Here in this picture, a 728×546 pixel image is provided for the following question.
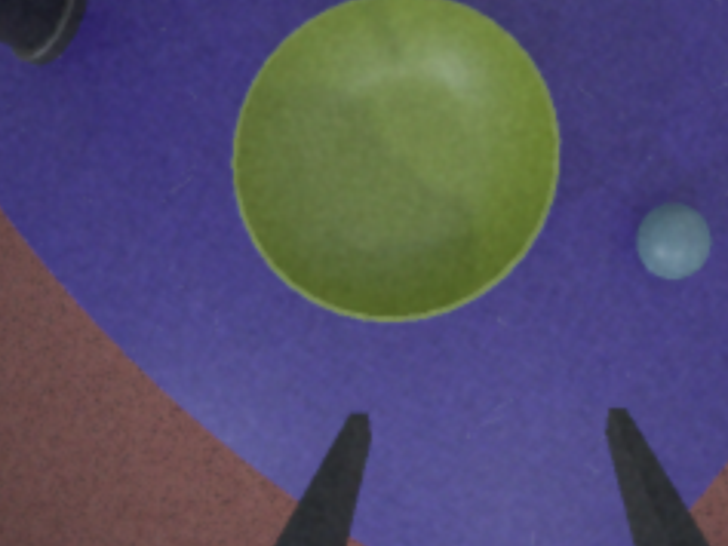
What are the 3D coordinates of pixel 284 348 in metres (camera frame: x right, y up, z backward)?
(-0.054, -0.050, -0.347)

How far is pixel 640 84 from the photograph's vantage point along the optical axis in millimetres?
278

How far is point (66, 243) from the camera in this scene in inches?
15.35

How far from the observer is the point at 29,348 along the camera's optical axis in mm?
1590

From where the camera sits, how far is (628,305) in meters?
0.291

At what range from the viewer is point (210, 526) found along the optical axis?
1458 mm

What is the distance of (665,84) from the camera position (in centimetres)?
27.4

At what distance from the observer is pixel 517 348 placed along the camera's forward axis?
31.0cm

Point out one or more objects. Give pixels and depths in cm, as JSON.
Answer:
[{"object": "bowl", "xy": [394, 157], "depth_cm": 31.5}, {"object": "ball", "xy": [674, 240], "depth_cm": 24.3}]

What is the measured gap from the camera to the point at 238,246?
0.349 metres
